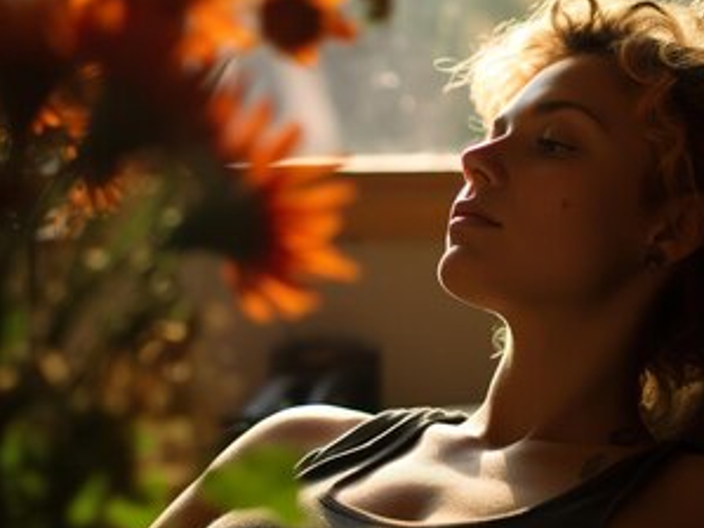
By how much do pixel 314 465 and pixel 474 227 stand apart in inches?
11.0

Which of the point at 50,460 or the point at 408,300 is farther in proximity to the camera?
the point at 408,300

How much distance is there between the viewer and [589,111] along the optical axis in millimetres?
1531

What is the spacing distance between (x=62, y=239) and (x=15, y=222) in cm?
3

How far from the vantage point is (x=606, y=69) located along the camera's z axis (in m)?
1.57

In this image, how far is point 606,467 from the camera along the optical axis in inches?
54.5

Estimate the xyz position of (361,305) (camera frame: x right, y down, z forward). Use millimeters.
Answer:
(15, 66, 2511)

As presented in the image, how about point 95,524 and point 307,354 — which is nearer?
point 95,524

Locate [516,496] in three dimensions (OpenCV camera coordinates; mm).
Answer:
(145, 206, 1391)

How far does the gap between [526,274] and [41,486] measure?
92 centimetres

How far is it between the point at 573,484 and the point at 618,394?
19cm

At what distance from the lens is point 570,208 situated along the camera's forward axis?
1485mm

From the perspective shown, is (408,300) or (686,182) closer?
(686,182)

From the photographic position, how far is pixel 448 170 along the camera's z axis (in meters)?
2.52

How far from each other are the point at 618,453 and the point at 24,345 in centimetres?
94

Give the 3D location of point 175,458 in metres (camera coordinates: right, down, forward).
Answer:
(-0.07, 0.08, 0.63)

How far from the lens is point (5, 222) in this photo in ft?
2.00

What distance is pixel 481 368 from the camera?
2502 millimetres

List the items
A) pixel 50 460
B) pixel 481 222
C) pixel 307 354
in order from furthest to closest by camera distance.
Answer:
pixel 307 354 > pixel 481 222 > pixel 50 460

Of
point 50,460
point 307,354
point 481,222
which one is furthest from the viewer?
point 307,354

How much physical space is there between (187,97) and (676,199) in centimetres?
101

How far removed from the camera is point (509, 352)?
1.56 meters

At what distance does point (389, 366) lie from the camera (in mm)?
2508
